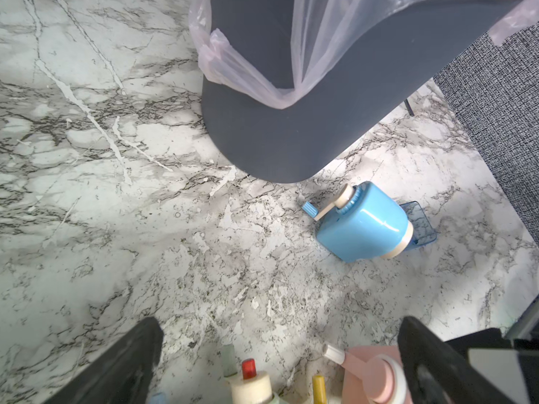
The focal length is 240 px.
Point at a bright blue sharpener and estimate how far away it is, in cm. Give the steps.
Position in the image: (365, 228)
Edges: (354, 186), (385, 258)
Size in pixels = √((385 - 354)² + (258 - 186)²) = 78 px
Actual size ≈ 7.4 cm
Distance = focal length · actual size / size in pixels = 240 · 7.4 / 78 = 22.8 cm
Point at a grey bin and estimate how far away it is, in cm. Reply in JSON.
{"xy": [280, 144], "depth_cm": 23.0}
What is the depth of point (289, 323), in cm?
24.0
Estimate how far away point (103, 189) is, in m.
0.218
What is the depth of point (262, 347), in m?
0.222
